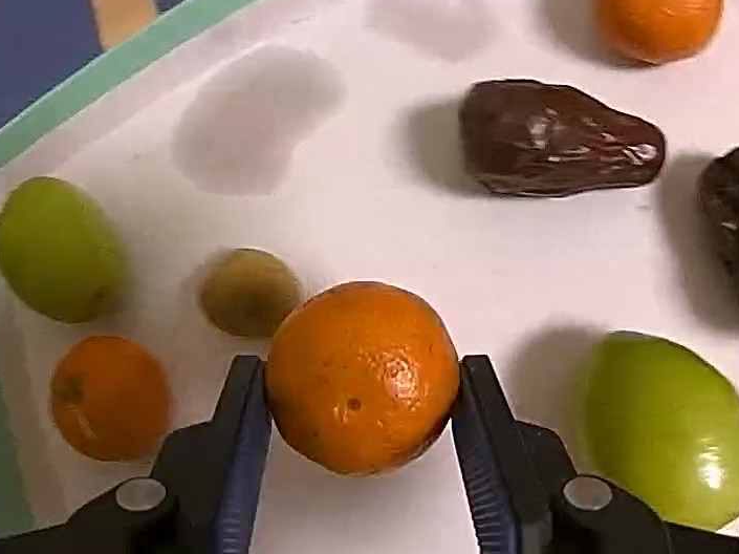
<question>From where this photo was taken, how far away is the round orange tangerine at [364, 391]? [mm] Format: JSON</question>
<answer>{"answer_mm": 101}</answer>
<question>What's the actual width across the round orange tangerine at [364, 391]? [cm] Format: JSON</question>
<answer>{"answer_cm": 3.3}</answer>
